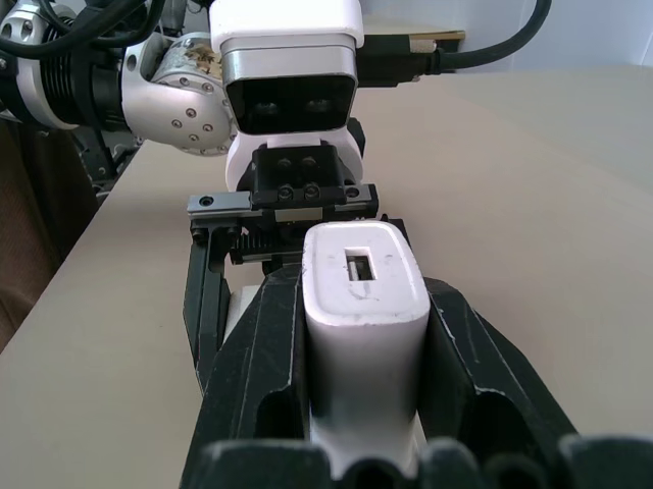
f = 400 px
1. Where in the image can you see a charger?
(364,307)
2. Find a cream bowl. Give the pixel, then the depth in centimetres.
Cream bowl not visible.
